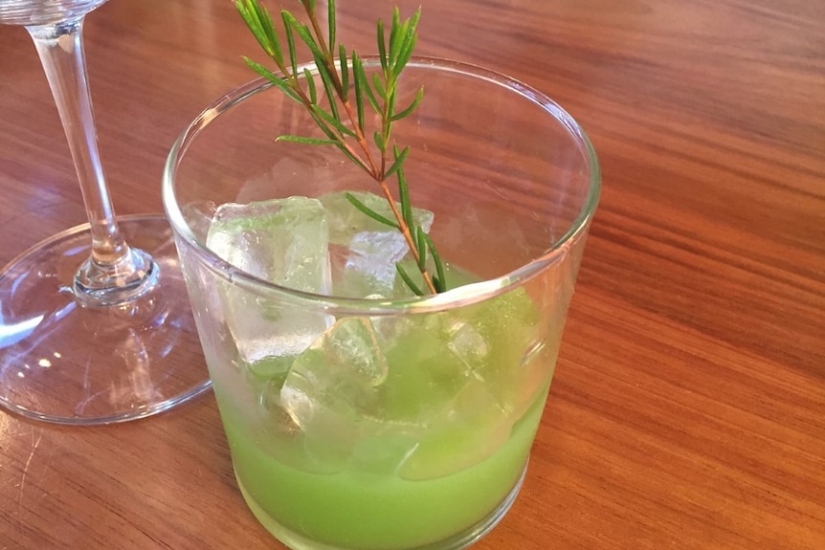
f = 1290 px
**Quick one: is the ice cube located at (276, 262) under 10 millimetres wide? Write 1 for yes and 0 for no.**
0

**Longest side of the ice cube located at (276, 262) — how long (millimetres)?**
33 millimetres.

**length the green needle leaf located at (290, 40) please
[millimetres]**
18 millimetres.

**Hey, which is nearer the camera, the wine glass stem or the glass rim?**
The glass rim.

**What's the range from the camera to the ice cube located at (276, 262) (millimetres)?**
271 millimetres.

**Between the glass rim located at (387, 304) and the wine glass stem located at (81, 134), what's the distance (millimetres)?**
132 millimetres.

